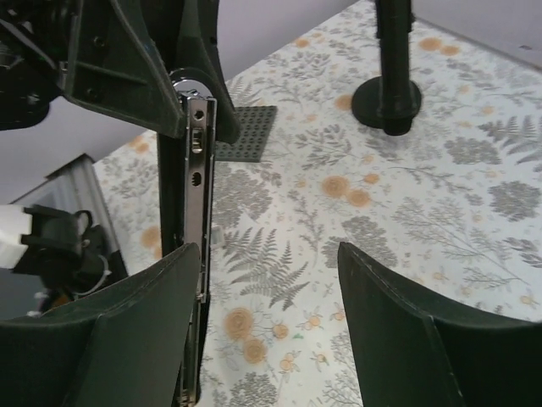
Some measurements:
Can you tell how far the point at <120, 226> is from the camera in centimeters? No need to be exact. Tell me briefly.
Close to 57 cm.
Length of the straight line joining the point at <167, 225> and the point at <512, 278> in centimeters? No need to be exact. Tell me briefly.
38 cm or so.
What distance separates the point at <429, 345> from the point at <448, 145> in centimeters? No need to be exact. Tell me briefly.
That's roughly 50 cm.
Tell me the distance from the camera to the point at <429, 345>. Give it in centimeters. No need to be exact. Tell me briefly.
Maybe 6 cm.
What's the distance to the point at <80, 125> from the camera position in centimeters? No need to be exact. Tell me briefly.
It's about 66 cm away.
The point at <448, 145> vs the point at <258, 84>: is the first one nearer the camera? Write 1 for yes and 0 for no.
1
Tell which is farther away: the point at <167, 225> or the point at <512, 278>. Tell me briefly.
The farther one is the point at <512, 278>.
